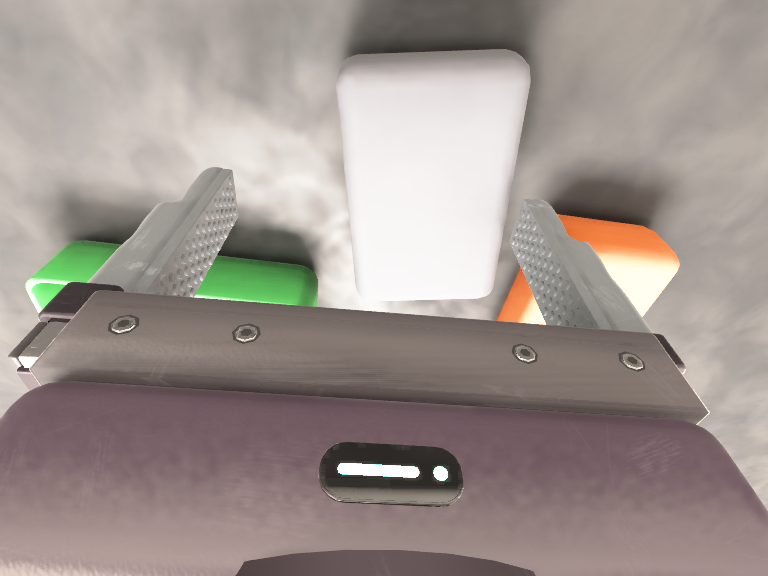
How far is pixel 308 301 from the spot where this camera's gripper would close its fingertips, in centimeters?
6.6

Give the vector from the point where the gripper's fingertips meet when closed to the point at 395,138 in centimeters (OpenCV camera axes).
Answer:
(0.6, -2.4, -1.0)

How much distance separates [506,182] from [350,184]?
63 mm

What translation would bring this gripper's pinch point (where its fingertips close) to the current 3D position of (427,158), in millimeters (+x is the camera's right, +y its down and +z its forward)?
(19, -18, -5)

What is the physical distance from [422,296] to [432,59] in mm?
103

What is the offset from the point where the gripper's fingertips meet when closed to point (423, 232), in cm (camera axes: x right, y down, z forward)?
(1.9, 0.8, 1.6)

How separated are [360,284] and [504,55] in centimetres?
11.1

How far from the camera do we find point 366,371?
68mm

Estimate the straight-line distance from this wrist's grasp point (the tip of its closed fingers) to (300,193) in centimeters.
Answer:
5.2

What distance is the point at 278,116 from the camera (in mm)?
171

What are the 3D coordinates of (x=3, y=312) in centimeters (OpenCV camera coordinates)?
(-22.6, 1.5, 24.1)

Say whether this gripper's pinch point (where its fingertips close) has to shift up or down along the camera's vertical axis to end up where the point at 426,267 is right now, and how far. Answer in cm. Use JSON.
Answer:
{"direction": "down", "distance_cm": 2.3}

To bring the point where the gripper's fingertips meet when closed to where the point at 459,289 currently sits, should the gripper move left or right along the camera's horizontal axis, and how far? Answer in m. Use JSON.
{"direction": "right", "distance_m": 0.039}

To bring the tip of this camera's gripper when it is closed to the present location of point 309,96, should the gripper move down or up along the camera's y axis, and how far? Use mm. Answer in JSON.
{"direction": "up", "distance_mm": 46}

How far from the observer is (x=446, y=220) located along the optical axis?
0.569 feet

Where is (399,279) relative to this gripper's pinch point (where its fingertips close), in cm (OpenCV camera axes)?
(0.9, 2.8, 3.3)

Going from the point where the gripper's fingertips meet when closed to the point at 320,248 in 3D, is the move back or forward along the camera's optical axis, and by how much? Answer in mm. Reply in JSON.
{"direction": "forward", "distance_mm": 53}

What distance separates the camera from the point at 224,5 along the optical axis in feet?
0.48

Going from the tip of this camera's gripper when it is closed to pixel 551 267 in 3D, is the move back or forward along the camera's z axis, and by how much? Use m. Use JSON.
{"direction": "back", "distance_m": 0.030}

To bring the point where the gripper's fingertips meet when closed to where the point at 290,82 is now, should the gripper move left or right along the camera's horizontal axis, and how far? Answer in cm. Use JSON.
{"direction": "left", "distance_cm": 3.6}
